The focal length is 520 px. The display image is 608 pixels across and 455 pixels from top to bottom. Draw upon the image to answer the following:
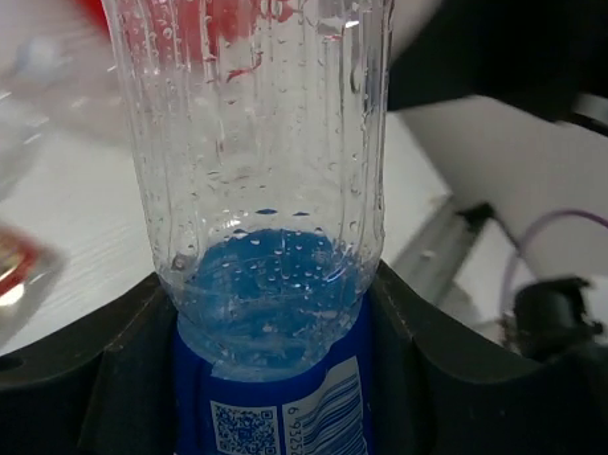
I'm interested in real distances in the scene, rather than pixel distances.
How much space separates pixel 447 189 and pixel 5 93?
1.939 ft

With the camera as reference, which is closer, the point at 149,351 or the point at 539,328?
the point at 149,351

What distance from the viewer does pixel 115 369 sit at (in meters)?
0.084

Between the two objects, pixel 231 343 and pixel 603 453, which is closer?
pixel 603 453

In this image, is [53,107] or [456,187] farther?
[456,187]

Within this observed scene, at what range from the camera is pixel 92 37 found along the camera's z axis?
439mm

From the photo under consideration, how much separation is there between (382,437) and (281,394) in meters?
0.028

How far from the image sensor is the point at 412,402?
78mm

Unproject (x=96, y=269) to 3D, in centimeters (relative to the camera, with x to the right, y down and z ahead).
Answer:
(-14.4, 2.9, 35.6)

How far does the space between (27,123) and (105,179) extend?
0.066 meters

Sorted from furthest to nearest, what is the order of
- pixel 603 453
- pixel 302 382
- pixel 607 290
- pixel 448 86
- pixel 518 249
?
pixel 518 249
pixel 607 290
pixel 448 86
pixel 302 382
pixel 603 453

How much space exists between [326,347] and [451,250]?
2.090ft

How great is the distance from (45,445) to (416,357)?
51 mm

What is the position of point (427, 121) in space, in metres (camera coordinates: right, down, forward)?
(0.192, -0.167, 0.805)

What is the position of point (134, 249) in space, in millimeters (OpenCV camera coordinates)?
(-126, 16, 382)

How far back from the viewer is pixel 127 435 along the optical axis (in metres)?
0.091

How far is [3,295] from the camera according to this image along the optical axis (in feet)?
0.861

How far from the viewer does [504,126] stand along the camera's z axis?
75.0cm

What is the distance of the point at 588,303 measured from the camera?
0.468 meters

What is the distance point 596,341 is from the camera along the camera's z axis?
1.473 feet

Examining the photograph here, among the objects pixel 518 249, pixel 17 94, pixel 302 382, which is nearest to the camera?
pixel 302 382

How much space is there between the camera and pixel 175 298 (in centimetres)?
11.1

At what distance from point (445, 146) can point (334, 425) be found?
0.758 metres
